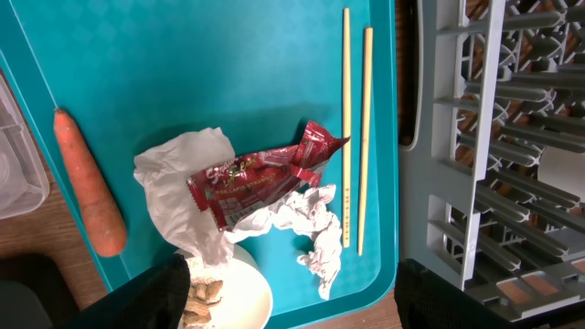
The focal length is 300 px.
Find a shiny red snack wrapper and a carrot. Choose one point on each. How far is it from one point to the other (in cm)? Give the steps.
Shiny red snack wrapper: pixel (239, 186), depth ~ 25.0 cm
Carrot: pixel (101, 213), depth ~ 24.6 cm
Difference in the image plane ~ 11.7 cm
Depth difference = 25.0 - 24.6 = 0.4 cm
Straight-line distance = sqrt(difference in the image plane**2 + depth difference**2) = sqrt(11.7**2 + 0.4**2) = 11.7 cm
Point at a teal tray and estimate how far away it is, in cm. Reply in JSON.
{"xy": [159, 68], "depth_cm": 24.0}
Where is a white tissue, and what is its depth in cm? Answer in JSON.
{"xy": [202, 149], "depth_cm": 25.6}
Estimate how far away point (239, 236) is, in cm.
26.4
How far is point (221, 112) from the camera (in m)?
0.26
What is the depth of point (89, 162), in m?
0.24
